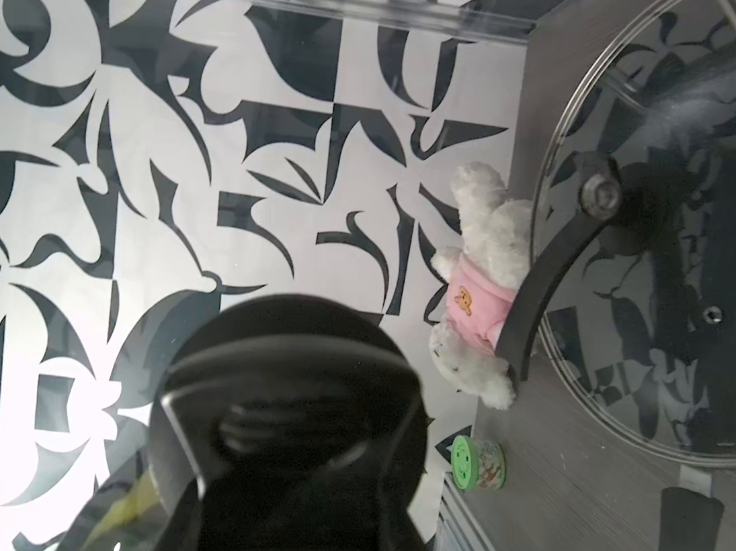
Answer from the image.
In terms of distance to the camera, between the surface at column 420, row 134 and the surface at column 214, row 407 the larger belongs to the surface at column 420, row 134.
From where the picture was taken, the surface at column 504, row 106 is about 78.5 cm away.
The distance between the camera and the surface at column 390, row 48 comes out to 74.3 cm.
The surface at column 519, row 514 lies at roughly 65.1 cm from the camera.
